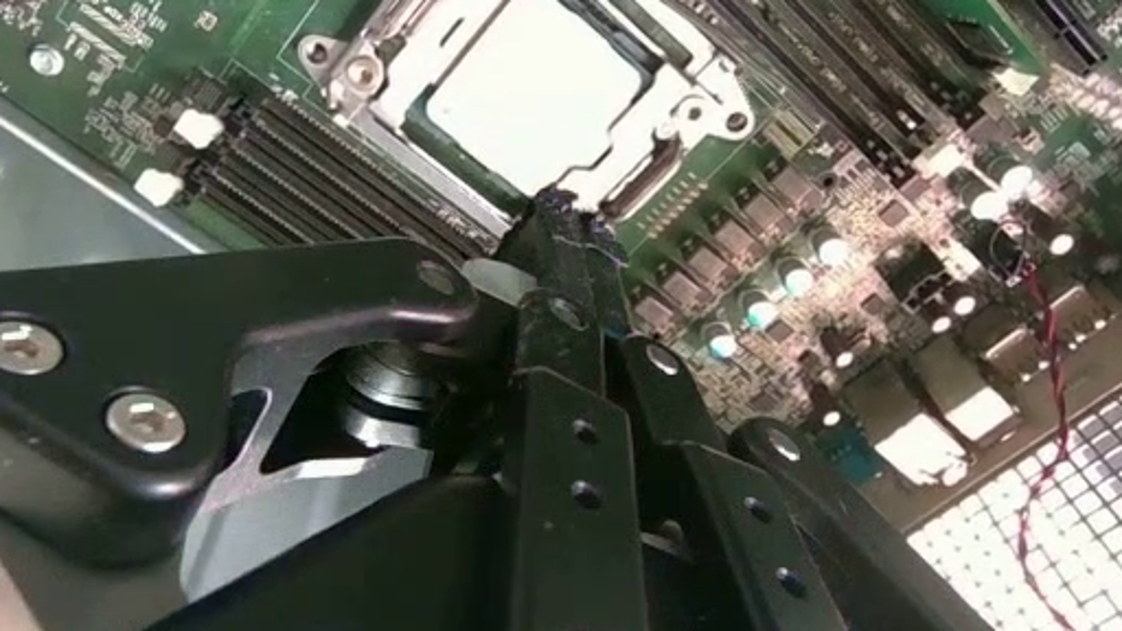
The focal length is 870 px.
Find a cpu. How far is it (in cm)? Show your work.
Location: (531, 73)
Endpoints: (482, 165), (595, 28)
Apparent size = √((595 - 482)² + (165 - 28)²) = 178 px
Physical size ≈ 4.4 cm
Depth = focal length × physical size / apparent size = 870 × 4.4 / 178 = 21.5 cm
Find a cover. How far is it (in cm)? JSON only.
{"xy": [654, 23], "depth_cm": 21.3}
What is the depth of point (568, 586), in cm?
7.0
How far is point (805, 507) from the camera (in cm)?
10.6
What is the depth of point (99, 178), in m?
0.232
